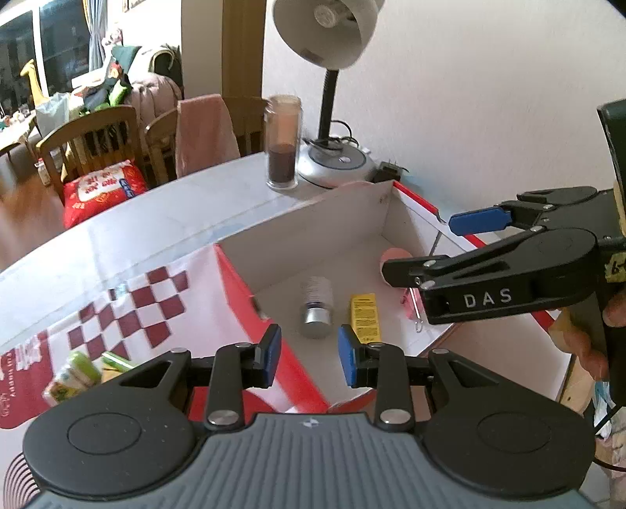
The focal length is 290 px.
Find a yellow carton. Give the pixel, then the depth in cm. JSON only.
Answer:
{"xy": [363, 317], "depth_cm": 33.3}

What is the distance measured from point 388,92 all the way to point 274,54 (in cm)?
50.8

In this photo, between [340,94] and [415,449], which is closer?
[415,449]

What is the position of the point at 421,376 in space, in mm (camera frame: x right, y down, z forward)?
(39, 40, 91)

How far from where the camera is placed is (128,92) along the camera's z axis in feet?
4.12

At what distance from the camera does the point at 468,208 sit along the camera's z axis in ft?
2.04

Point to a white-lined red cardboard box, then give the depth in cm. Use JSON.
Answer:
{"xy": [313, 231], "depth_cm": 38.4}

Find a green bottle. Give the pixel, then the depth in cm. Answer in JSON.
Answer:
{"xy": [74, 376], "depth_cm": 23.6}

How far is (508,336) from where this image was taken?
0.37 metres

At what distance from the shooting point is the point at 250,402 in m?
0.29

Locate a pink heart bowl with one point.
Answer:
[395, 257]

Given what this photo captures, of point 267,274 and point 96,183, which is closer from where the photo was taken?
point 267,274

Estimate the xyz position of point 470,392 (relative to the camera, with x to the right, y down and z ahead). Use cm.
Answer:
(4.3, 3.5, 6.4)

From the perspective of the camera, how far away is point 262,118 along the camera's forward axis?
0.93 m

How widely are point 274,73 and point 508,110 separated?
80.8 centimetres

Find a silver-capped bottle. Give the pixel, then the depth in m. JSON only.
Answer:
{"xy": [317, 309], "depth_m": 0.330}

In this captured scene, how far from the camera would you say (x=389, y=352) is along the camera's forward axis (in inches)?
3.78

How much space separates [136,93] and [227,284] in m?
1.66

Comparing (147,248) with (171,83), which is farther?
(171,83)

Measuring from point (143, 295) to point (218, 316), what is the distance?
0.372 ft

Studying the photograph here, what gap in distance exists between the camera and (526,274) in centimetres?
8.6

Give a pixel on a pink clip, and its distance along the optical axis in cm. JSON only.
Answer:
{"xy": [408, 303], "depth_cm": 37.2}

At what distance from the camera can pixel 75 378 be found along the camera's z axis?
0.772 ft
